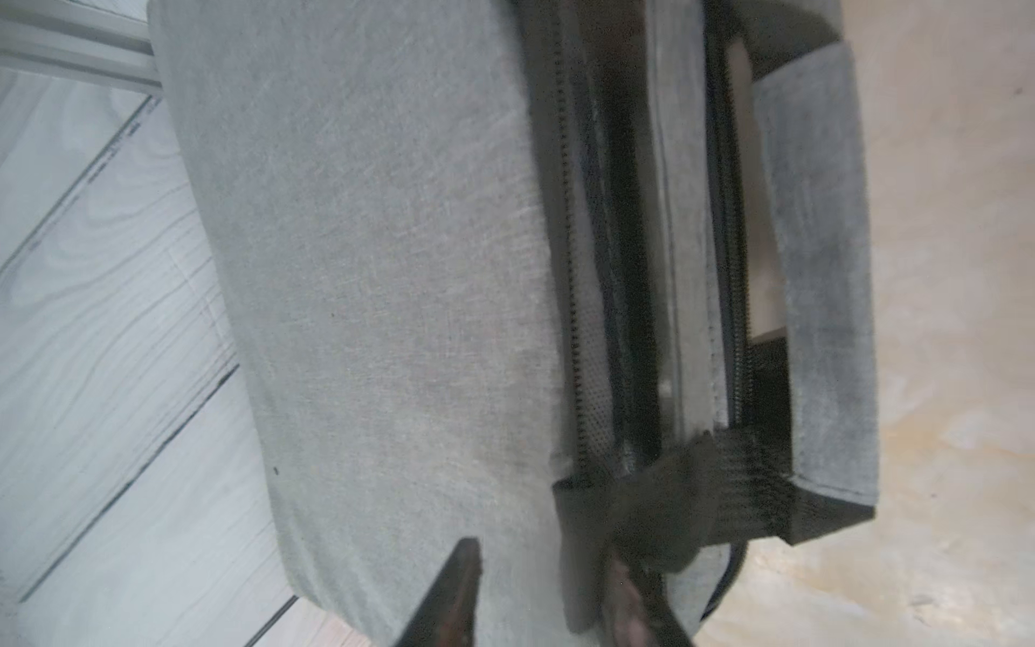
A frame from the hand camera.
What length does the fabric at (x=806, y=102) have? Reply in plain English.
My estimate is 106 millimeters.
